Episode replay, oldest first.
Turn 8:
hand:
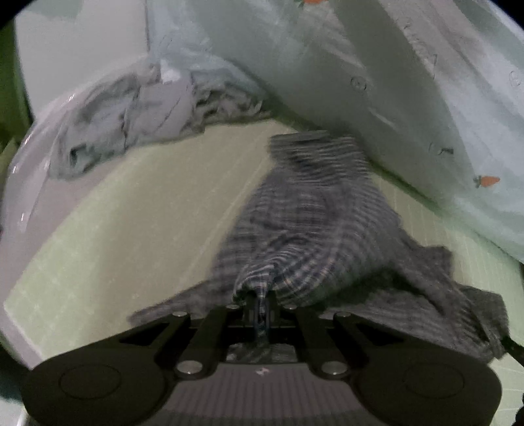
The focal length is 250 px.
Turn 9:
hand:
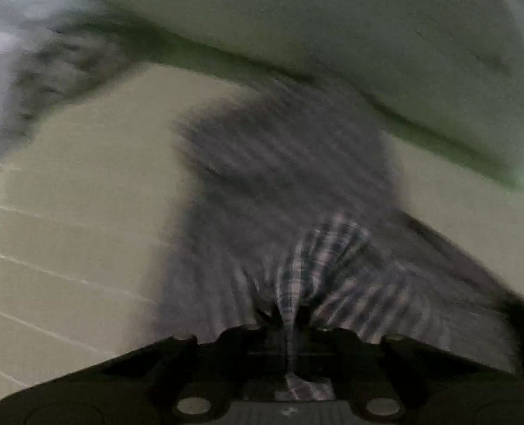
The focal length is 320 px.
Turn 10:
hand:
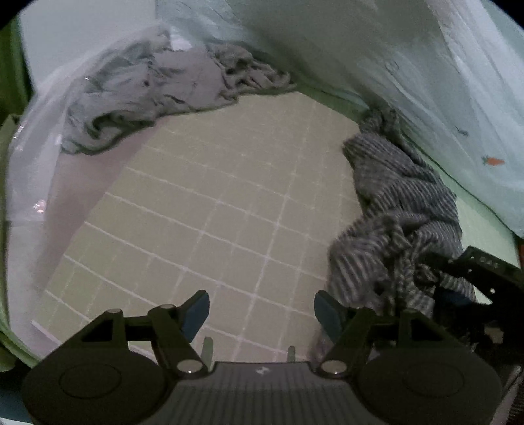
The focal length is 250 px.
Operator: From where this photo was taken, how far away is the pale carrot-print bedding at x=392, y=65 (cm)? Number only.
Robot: 32.9
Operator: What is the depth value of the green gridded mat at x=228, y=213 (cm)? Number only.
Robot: 29.5
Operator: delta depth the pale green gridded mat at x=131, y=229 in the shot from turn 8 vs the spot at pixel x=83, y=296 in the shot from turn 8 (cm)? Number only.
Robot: 6.2
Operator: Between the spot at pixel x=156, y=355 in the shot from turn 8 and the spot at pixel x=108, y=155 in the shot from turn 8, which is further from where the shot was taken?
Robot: spot at pixel x=108, y=155 in the shot from turn 8
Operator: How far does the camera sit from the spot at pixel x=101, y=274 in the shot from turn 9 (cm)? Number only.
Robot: 22.8
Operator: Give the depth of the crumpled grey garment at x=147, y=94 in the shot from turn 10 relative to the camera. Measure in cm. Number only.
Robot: 31.1
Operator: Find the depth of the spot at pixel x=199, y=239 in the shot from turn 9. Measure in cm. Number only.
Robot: 25.2
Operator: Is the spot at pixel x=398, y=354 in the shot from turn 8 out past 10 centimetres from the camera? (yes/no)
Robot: No
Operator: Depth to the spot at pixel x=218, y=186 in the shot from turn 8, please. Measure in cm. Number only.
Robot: 36.3
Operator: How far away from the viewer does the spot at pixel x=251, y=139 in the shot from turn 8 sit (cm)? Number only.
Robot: 45.0
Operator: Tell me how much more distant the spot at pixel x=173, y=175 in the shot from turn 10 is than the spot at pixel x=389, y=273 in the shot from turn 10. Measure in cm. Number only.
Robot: 4.5
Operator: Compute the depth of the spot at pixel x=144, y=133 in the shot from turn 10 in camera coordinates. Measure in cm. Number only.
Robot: 32.2
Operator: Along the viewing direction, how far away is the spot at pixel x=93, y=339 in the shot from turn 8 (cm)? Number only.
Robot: 20.8
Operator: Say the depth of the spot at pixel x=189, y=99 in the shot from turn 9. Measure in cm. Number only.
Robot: 34.9
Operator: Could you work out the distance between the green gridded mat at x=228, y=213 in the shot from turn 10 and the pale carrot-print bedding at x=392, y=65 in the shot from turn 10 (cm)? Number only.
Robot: 42.5
